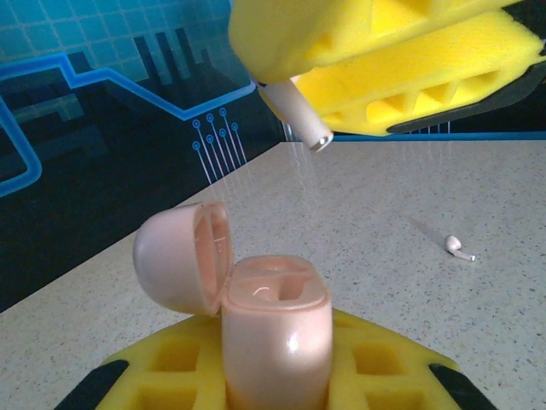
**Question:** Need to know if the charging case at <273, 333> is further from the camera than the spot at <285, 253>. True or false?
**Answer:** false

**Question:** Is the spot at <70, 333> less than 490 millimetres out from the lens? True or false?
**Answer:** true

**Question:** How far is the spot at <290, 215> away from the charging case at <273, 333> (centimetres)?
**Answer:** roughly 43.8 centimetres

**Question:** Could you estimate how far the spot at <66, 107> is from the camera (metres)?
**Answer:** roughly 0.495 metres

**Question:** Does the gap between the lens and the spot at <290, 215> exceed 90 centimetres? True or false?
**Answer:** false

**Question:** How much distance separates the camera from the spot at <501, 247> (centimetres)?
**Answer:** roughly 32.1 centimetres

